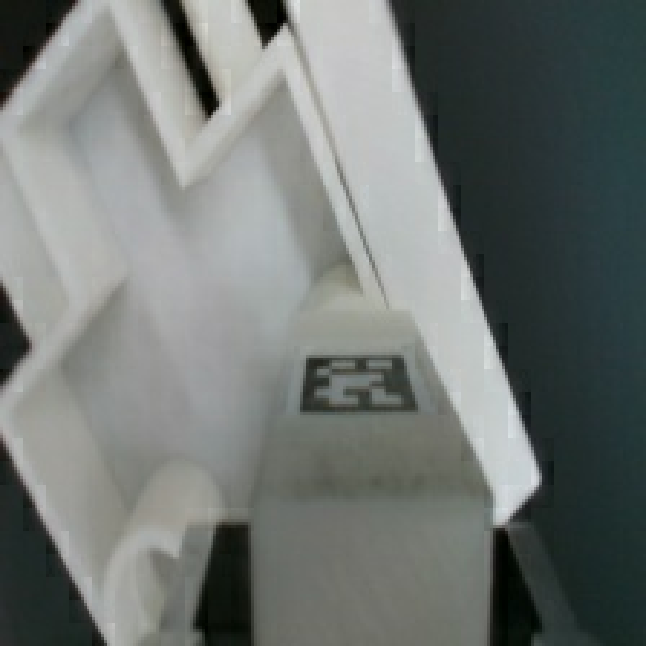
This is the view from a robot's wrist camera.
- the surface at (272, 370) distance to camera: 152 mm.
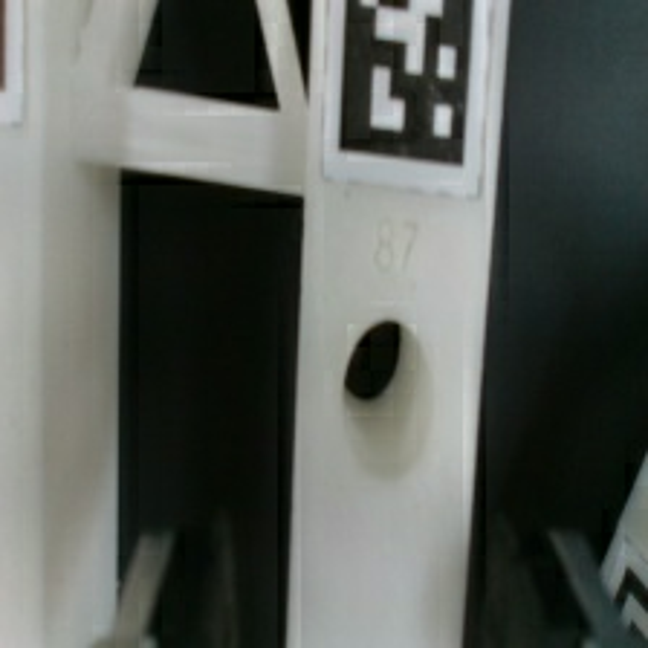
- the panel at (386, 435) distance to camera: 86 mm.
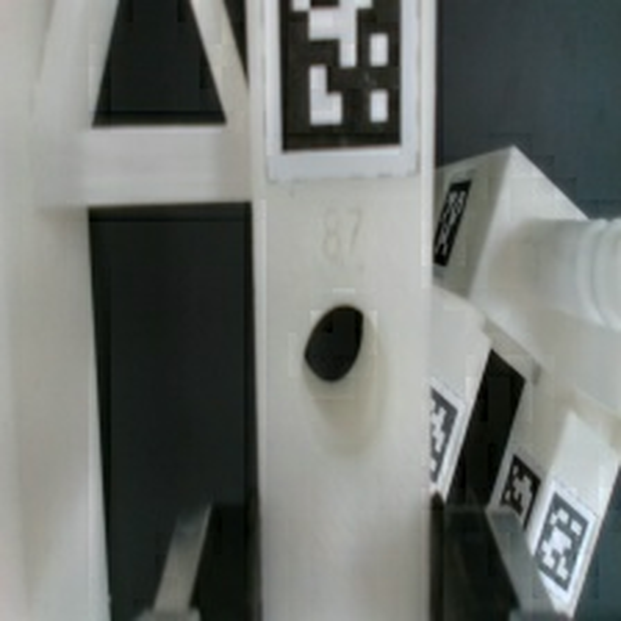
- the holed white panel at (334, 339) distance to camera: 208 mm.
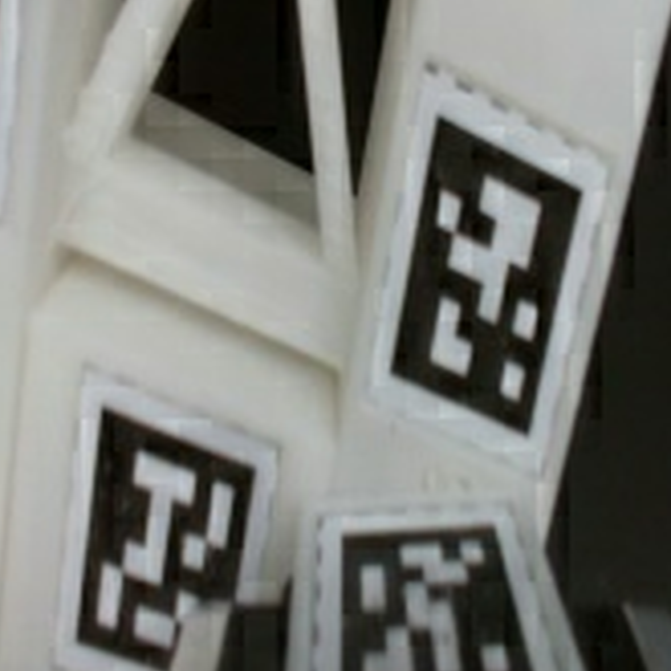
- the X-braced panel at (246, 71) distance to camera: 169 mm.
